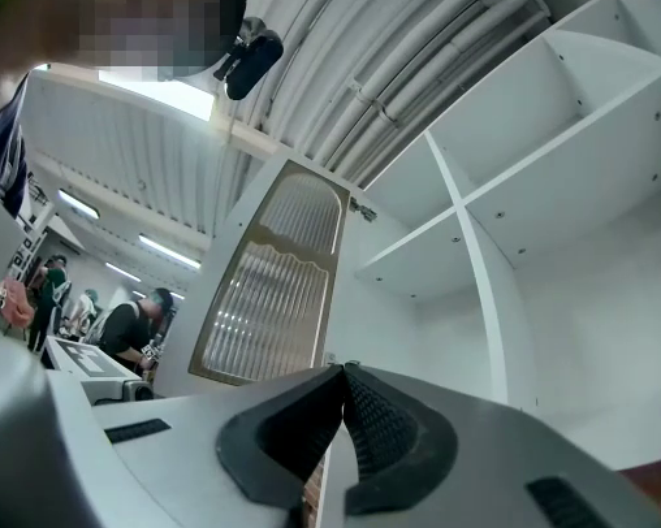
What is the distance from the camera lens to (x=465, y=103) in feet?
1.065

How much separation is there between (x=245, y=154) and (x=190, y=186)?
3.158 ft

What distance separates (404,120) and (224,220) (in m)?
2.332

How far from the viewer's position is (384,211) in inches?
25.53

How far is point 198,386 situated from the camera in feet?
0.775

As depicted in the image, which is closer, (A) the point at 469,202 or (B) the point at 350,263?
(A) the point at 469,202

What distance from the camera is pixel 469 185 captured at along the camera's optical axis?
366 mm

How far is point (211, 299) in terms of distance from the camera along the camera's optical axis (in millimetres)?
303

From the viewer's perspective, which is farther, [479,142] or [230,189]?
[230,189]

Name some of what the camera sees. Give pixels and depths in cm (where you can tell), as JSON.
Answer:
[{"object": "workbench", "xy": [87, 363]}, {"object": "door", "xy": [275, 280], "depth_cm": 37.3}]

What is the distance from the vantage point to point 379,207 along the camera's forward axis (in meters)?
0.642

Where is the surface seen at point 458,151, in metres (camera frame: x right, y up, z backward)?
(0.339, 0.304, -0.421)

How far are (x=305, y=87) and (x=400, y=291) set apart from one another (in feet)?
4.717

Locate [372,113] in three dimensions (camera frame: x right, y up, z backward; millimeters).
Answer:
(220, 832, -913)

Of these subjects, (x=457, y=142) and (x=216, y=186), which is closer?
(x=457, y=142)

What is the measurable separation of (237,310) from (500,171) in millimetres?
737

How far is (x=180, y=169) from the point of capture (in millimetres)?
1781

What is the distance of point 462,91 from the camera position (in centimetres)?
70.4
